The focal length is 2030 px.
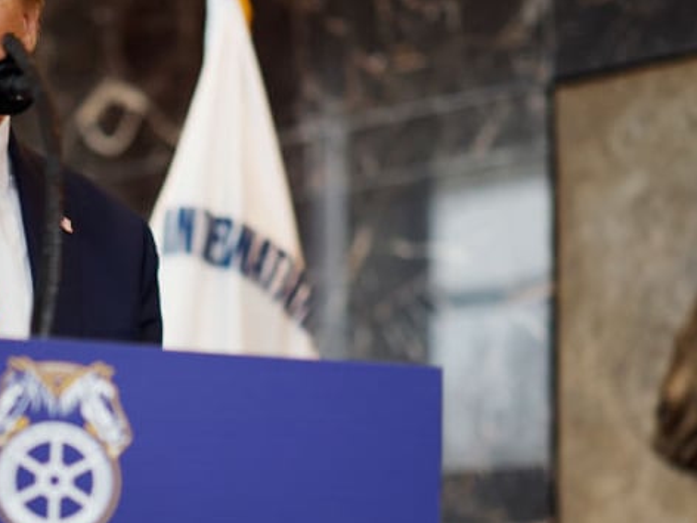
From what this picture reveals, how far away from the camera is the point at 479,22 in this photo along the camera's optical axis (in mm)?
5348

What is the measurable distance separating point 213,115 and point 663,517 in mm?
1389

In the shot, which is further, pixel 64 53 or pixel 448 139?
pixel 64 53

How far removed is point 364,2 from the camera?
5617mm

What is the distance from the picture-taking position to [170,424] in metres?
1.71

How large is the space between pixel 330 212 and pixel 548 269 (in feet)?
2.36

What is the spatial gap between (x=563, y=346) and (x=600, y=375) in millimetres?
134

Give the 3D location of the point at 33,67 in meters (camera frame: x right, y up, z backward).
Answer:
(-0.30, 0.18, -1.90)

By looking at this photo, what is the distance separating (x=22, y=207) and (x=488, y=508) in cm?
286

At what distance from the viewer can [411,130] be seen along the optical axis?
5.42 metres

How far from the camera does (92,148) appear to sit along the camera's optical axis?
6201mm

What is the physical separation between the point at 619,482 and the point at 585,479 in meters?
0.10

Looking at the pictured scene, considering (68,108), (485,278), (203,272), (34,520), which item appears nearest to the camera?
(34,520)

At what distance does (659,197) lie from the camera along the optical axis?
4908 mm

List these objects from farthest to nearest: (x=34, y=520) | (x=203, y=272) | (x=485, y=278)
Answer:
(x=485, y=278), (x=203, y=272), (x=34, y=520)

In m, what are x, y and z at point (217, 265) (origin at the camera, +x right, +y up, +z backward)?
(-0.28, -0.01, -4.36)

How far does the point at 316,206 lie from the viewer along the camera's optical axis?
556cm

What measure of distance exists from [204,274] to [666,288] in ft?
3.84

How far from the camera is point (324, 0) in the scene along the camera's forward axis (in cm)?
571

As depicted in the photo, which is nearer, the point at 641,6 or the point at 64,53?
the point at 641,6

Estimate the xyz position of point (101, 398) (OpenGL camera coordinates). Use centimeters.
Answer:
(-20, -11, -168)

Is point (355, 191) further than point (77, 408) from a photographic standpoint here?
Yes

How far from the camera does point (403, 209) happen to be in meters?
5.40
